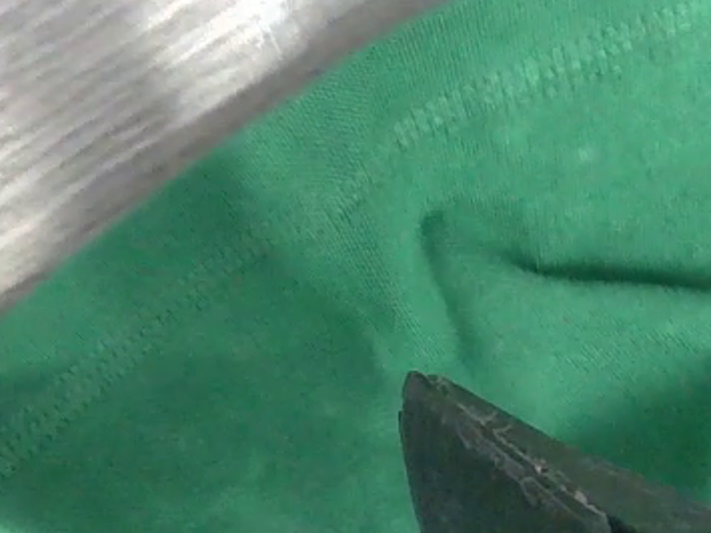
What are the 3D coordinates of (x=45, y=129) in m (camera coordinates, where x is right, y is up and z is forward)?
(-0.052, 0.023, 0.139)

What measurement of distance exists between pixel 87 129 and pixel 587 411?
10.7 centimetres

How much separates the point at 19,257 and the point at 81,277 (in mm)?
12

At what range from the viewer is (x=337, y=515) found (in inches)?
6.80

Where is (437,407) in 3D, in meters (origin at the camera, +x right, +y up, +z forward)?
(0.011, -0.021, 0.132)

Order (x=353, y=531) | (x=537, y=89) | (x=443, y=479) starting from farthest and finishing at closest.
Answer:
(x=353, y=531) > (x=537, y=89) > (x=443, y=479)

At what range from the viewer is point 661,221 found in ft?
0.55

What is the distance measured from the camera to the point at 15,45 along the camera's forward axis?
0.434ft

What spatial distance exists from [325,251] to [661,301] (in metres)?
0.06

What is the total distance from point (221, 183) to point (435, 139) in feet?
0.12

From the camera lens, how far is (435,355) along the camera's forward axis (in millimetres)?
166

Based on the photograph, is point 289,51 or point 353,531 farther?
point 353,531

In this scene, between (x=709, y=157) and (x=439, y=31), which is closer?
(x=439, y=31)

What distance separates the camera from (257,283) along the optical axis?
152mm

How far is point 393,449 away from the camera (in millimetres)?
172

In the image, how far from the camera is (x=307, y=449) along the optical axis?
0.17 meters

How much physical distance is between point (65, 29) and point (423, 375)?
0.271 feet

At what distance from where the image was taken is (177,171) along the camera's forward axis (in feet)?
0.48

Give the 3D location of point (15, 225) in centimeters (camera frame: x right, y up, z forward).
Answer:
(-5.9, 0.7, 14.3)

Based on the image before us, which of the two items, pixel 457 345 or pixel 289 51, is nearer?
pixel 289 51

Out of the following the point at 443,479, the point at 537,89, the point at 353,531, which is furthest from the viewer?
the point at 353,531

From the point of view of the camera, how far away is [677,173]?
16.3 centimetres
